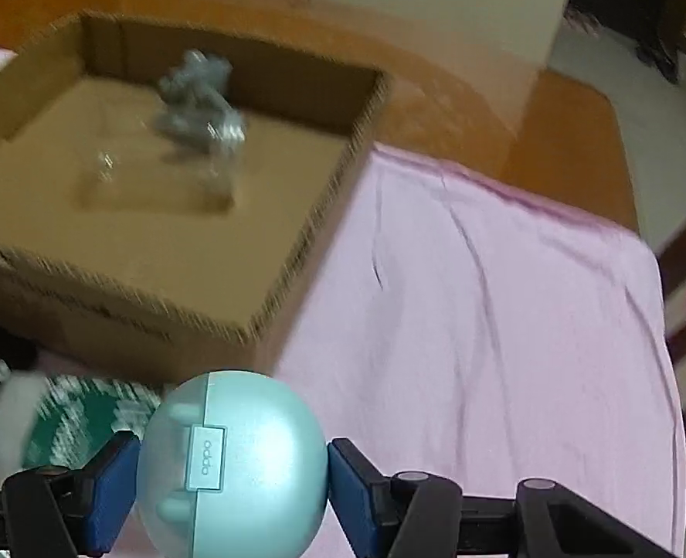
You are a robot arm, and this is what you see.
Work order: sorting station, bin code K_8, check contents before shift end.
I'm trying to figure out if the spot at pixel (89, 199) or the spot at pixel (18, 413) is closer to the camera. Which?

the spot at pixel (18, 413)

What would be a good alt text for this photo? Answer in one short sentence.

A robot gripper holds a rounded mint-green case beside an open cardboard box on a table partly covered by a pink cloth.

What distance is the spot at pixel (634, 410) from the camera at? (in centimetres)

31.7 centimeters

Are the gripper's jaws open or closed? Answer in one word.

Closed

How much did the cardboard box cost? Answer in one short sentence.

The photo can't tell us what the box cost.

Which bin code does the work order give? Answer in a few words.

Bin code K_8

